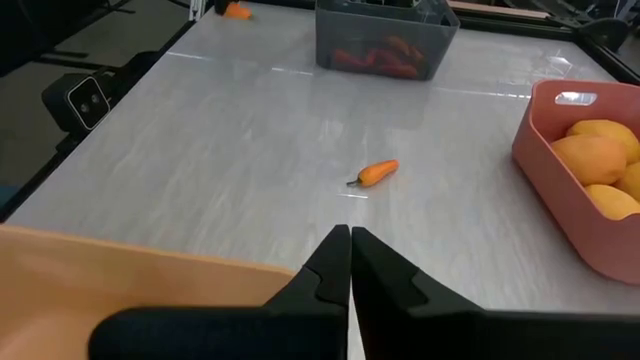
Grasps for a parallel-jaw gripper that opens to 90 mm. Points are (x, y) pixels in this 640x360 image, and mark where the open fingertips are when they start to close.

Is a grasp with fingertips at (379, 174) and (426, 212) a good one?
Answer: No

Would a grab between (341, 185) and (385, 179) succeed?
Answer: No

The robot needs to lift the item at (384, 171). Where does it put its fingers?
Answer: [[367, 163], [391, 186]]

